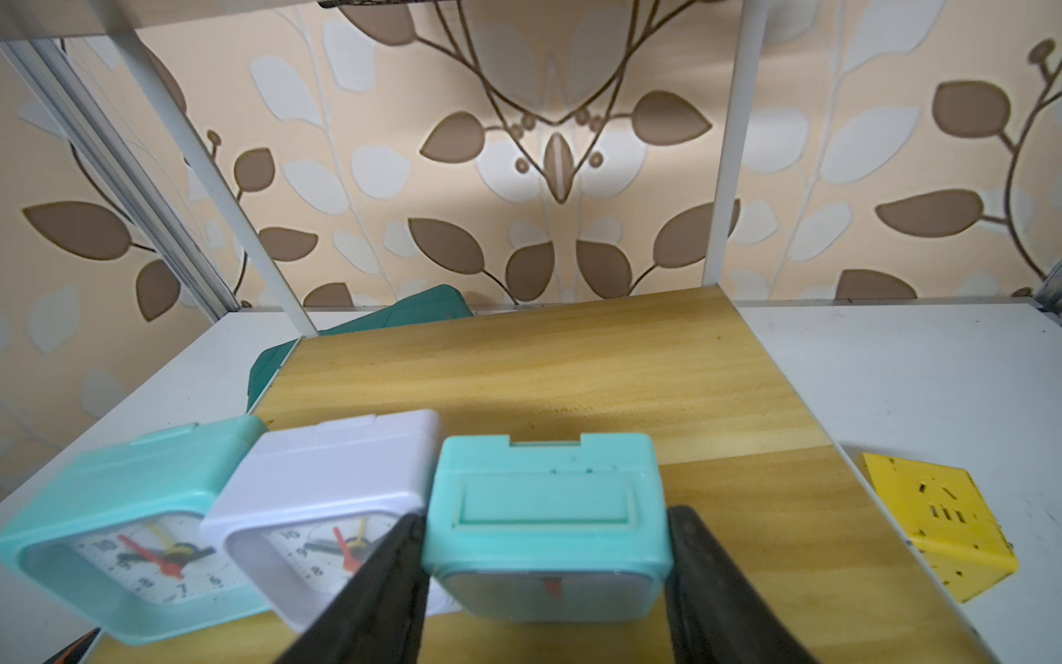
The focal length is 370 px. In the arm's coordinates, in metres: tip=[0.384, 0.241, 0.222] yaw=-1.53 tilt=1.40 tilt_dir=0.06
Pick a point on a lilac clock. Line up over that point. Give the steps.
Lilac clock: at (338, 477)
Where the gripper would land: (542, 536)
Error right in the image ~ -0.055 m
Error up in the image ~ 0.012 m
Image right, in the arm's axes = (cos(yaw), sin(yaw)) = (cos(-1.53), sin(-1.53)) = (0.041, -0.999)
Image up, in the arm's axes = (-sin(yaw), cos(yaw)) = (0.999, 0.041)
Move = error right * image right + error up * image up = -0.055 * (0.041, -0.999) + 0.012 * (0.999, 0.041) = (0.010, 0.055) m
Target = tip + move = (0.384, 0.241) + (0.010, 0.055) = (0.394, 0.296) m
Distance to move = sqrt(0.010**2 + 0.055**2) = 0.056 m
Lined up to begin with (within 0.02 m)? 0.056 >= 0.02, so no
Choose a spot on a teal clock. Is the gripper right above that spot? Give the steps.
Teal clock: at (546, 477)
Where the gripper would land: (542, 536)
Error right in the image ~ 0.003 m
Error up in the image ~ 0.008 m
Image right, in the arm's axes = (cos(yaw), sin(yaw)) = (cos(-1.53), sin(-1.53)) = (0.041, -0.999)
Image up, in the arm's axes = (-sin(yaw), cos(yaw)) = (0.999, 0.041)
Move = error right * image right + error up * image up = 0.003 * (0.041, -0.999) + 0.008 * (0.999, 0.041) = (0.008, -0.003) m
Target = tip + move = (0.384, 0.241) + (0.008, -0.003) = (0.392, 0.238) m
Distance to move = sqrt(0.008**2 + (-0.003)**2) = 0.009 m
Lined up (within 0.02 m)? 0.009 < 0.02, so yes
